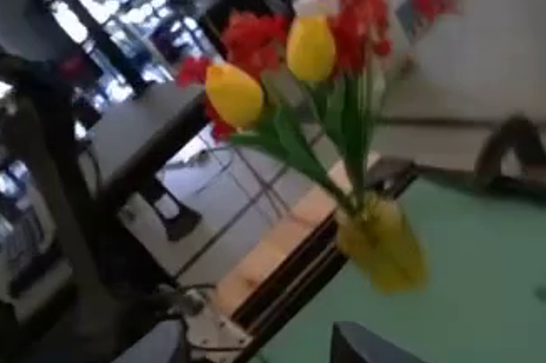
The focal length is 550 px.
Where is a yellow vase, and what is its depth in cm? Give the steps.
Location: (379, 245)
Endpoints: (356, 262), (412, 232)
Size in the image = √((412 - 356)² + (262 - 232)²) = 64 px
Actual size ≈ 6.1 cm
Depth = focal length × actual size / size in the image = 550 × 6.1 / 64 = 52.4 cm
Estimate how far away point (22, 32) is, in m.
1.095
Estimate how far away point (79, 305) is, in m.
0.563
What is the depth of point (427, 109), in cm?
250.1
